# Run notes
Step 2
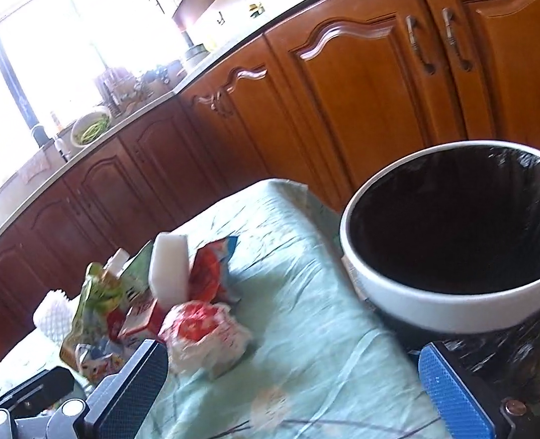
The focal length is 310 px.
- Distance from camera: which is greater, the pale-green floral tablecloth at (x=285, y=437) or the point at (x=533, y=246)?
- the point at (x=533, y=246)
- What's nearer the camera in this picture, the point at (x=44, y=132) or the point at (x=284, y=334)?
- the point at (x=284, y=334)
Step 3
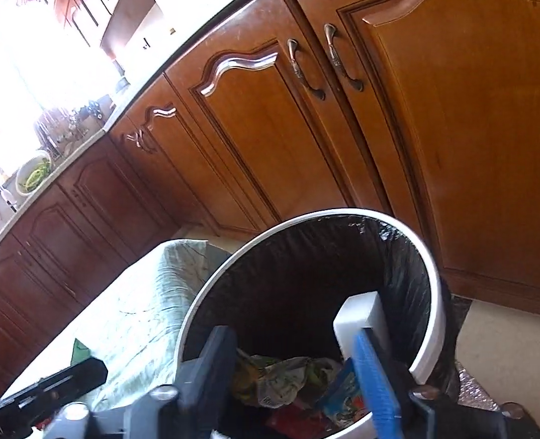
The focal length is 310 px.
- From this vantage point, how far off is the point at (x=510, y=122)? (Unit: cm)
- 28.6 centimeters
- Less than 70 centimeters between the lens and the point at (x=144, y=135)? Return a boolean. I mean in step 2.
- false
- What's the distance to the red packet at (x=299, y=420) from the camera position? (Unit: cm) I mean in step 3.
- 19.4 centimeters
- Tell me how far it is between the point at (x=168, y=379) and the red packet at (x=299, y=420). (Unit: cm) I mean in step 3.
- 12.1 centimeters
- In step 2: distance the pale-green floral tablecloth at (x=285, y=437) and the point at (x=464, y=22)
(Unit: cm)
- 55.8 centimeters
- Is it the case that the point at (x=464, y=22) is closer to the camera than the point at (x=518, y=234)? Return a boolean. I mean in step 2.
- false
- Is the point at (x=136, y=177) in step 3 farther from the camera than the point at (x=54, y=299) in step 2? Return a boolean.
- true
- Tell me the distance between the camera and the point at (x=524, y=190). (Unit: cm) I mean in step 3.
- 32.4 centimeters
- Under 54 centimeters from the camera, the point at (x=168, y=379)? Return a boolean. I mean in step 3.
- true
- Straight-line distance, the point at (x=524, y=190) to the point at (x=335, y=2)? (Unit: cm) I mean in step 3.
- 36.3 centimeters
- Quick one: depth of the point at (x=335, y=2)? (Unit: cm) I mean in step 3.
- 33.2 centimeters
